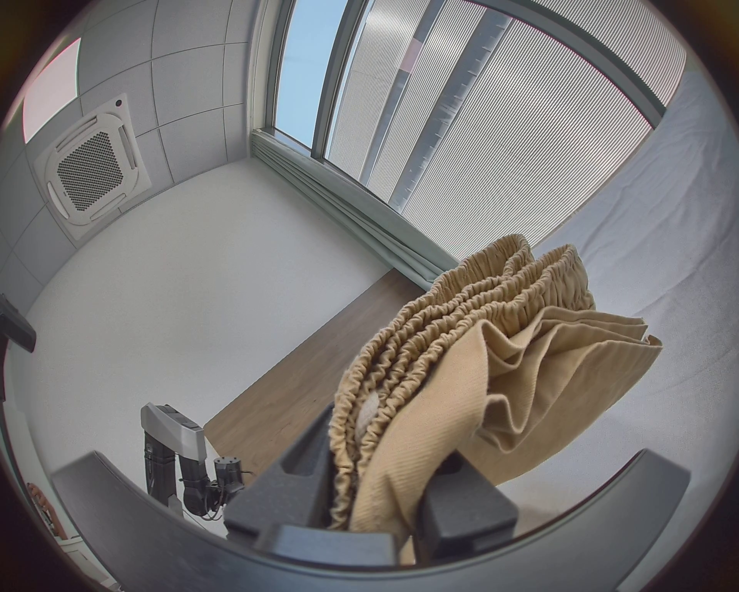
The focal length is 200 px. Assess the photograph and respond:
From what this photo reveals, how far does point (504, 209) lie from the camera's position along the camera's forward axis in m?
0.826

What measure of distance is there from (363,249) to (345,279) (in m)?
0.319

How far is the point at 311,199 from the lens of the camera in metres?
1.503

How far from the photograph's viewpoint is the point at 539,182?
0.650m

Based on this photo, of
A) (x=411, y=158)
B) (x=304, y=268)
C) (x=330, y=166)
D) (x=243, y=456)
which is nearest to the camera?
(x=243, y=456)

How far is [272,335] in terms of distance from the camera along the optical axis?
0.976 m

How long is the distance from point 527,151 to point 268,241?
1568mm

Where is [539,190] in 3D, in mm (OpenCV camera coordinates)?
(781, -482, 668)

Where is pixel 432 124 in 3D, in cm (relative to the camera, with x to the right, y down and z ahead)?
(33.3, -90.6, 82.3)

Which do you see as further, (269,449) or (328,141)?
(328,141)

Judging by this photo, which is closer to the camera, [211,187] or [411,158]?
[411,158]

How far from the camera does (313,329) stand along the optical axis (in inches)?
41.45

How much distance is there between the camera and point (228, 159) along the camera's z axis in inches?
61.47

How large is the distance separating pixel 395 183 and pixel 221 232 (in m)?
1.260

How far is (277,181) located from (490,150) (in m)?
1.746

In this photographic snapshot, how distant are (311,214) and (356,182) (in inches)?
17.33

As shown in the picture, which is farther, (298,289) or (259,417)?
(298,289)

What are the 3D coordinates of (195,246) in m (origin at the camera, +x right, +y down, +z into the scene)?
(-1.209, -0.345, 1.095)

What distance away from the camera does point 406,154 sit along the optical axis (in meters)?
1.016

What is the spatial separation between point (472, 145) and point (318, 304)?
1.178 metres

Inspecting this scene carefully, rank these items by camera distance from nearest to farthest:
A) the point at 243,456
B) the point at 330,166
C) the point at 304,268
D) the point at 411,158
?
1. the point at 243,456
2. the point at 411,158
3. the point at 304,268
4. the point at 330,166

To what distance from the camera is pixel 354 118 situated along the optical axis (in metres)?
1.091

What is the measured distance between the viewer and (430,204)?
42.47 inches
